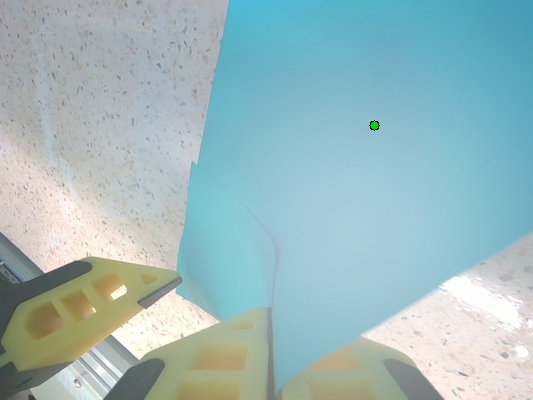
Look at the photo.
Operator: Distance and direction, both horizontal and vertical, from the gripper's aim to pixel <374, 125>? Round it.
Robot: right: 3 centimeters; up: 5 centimeters
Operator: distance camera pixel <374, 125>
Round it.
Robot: approximately 10 centimeters
